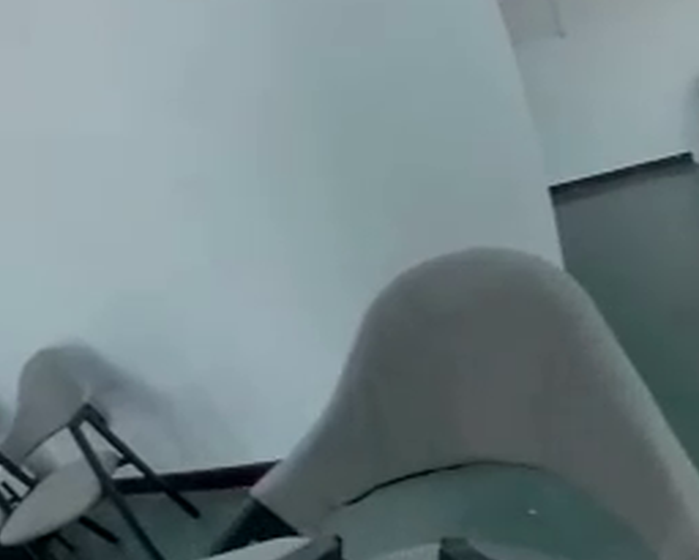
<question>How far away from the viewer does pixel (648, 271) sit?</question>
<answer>Maybe 165.3 centimeters.</answer>
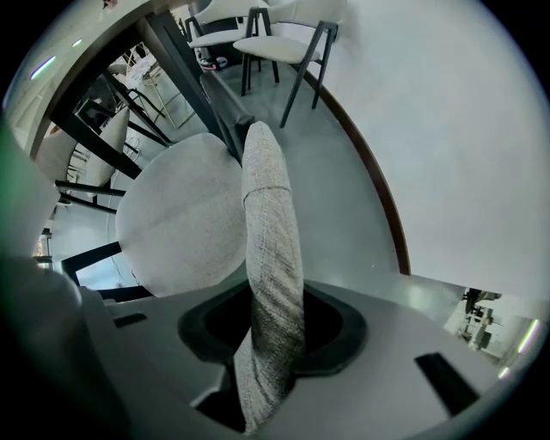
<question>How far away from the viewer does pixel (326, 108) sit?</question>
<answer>Maybe 79.2 centimeters.</answer>
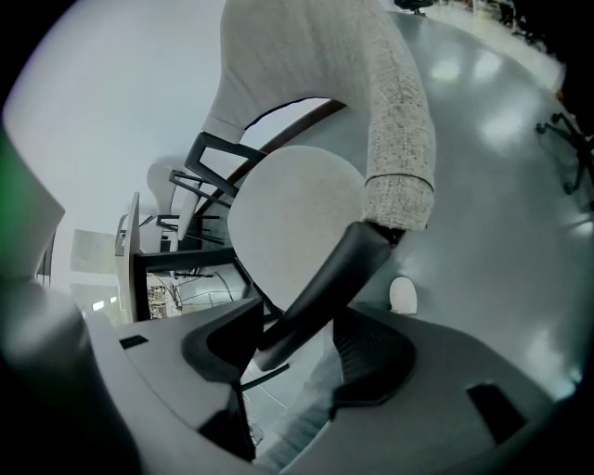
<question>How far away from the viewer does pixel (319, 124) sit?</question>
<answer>Maybe 82.3 centimeters.</answer>
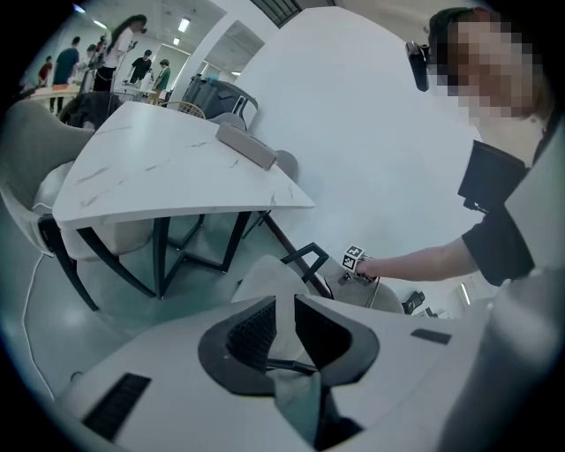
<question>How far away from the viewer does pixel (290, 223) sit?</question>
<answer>Maybe 144.6 centimeters.</answer>
